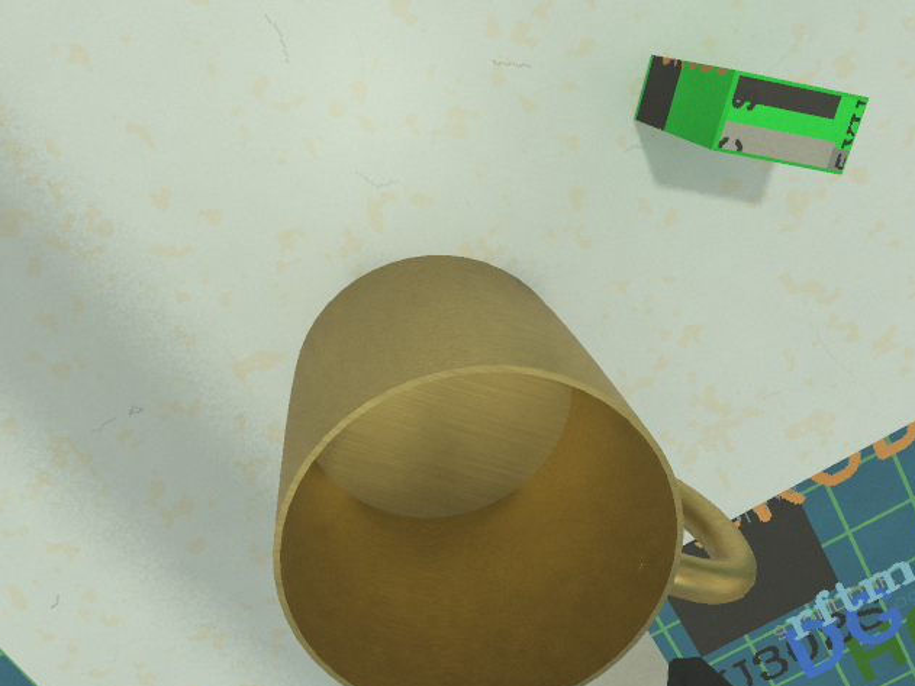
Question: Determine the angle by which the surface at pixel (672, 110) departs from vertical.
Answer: Approx. 0°

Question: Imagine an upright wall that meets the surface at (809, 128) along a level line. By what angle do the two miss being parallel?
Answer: Approx. 90°

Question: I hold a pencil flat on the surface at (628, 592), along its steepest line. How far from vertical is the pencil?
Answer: Approx. 0°

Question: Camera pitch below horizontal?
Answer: Approx. 68°

